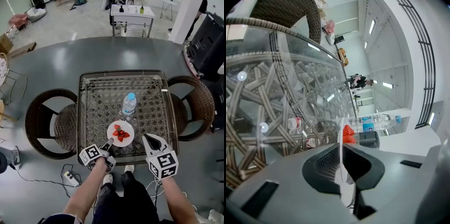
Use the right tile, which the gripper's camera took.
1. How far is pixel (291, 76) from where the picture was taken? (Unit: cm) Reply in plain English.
The camera sees pixel (291, 76) at a depth of 8.1 centimeters.
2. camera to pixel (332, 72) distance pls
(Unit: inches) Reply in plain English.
From where the picture was taken, pixel (332, 72) is about 9.3 inches away.
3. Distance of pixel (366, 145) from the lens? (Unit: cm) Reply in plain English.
The distance between the lens and pixel (366, 145) is 140.5 centimeters.
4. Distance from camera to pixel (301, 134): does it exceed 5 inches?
No.
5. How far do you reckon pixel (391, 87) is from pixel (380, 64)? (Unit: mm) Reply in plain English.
The distance from pixel (391, 87) to pixel (380, 64) is 1929 millimeters.
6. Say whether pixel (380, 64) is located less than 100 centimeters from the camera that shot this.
No.
